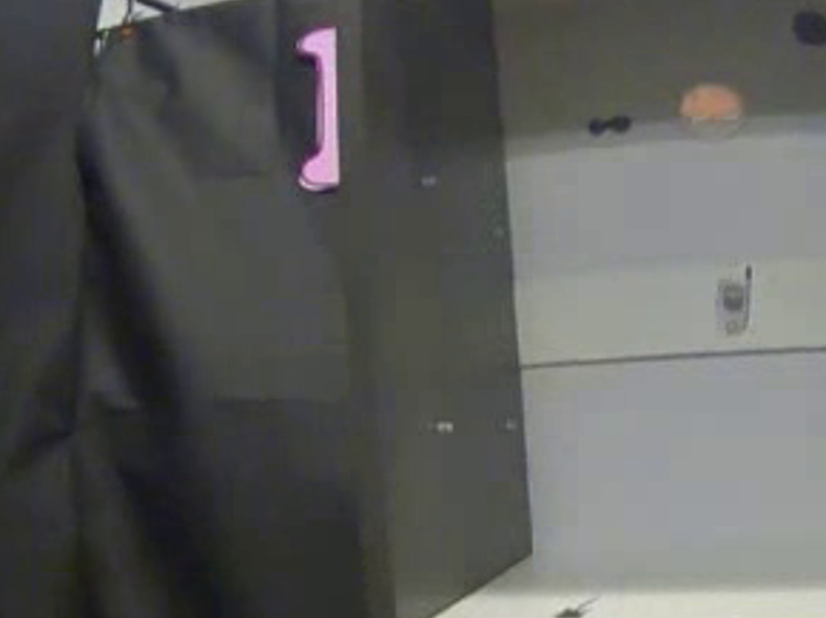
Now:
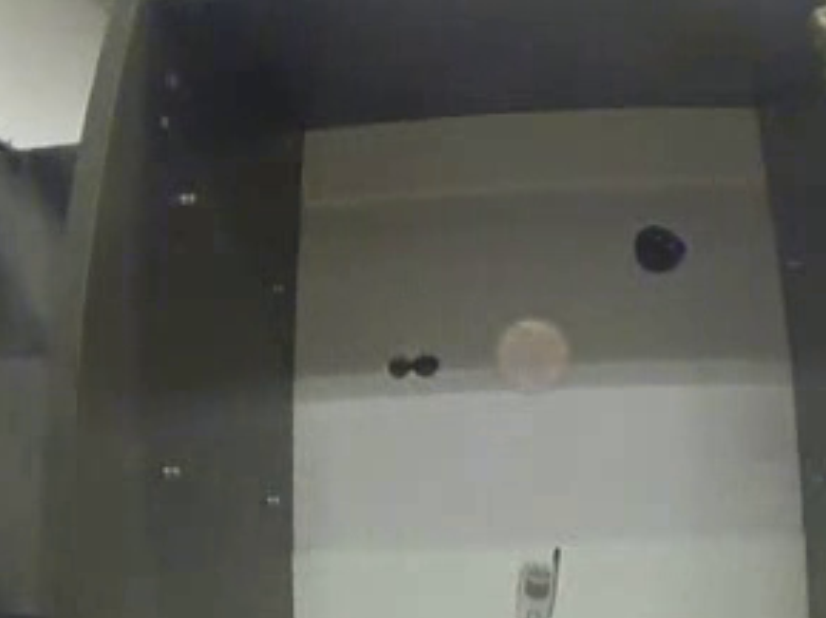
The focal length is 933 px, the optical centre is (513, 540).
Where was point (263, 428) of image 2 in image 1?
[482, 181]
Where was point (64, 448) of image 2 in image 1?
[354, 156]
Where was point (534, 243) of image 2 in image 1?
[703, 27]
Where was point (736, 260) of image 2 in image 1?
out of view
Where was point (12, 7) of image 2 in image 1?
out of view
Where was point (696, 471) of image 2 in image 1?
out of view
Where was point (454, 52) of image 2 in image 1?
out of view
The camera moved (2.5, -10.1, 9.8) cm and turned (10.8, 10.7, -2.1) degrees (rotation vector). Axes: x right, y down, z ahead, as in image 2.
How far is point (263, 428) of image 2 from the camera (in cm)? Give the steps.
Same point in image 1: (482, 181)
Lens distortion: too large to triangulate
Estimated depth ~ 57.5 cm
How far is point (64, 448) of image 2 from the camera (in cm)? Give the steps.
Same point in image 1: (354, 156)
Lens distortion: too large to triangulate
Estimated depth ~ 34.1 cm
